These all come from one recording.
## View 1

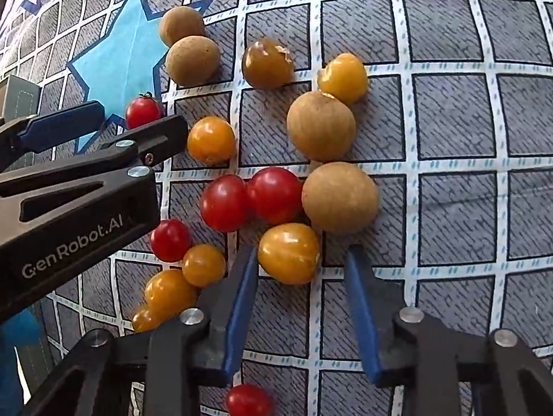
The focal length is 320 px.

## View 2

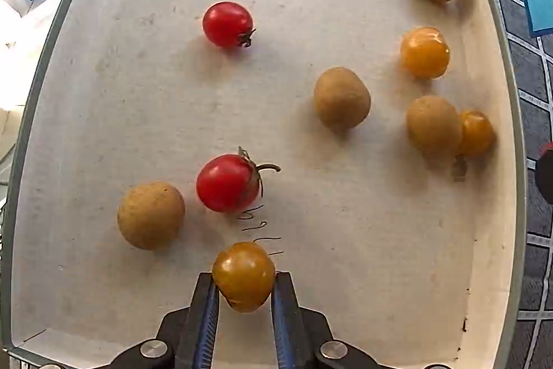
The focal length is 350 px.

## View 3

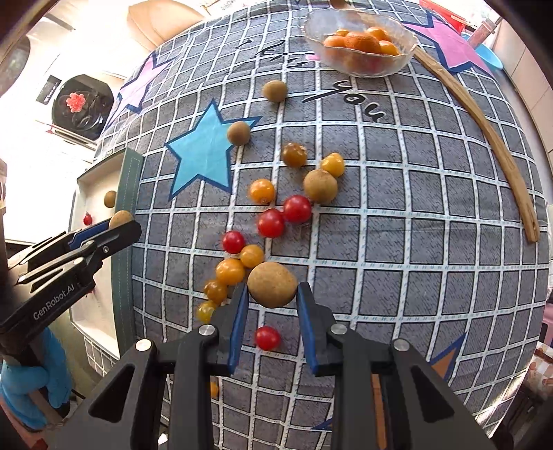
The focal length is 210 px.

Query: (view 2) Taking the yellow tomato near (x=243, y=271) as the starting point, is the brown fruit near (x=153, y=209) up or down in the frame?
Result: Up
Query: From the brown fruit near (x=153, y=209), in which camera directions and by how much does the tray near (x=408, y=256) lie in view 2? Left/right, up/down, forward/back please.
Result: Right: 10.8 cm, down: 2.2 cm, forward: 2.1 cm
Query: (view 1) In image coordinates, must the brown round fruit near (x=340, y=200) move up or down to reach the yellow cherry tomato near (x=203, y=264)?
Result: Down
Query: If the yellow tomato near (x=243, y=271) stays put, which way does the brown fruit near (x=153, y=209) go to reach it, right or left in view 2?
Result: Right
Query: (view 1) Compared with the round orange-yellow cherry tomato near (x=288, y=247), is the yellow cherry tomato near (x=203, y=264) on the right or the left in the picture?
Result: Left
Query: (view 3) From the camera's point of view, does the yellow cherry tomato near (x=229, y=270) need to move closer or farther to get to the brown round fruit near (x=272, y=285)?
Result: Closer
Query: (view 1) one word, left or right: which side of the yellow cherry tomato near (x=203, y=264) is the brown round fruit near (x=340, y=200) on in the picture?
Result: Right
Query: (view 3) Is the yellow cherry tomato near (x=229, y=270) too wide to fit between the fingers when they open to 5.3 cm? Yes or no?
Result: No
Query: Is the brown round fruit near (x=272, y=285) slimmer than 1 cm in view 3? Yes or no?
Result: No
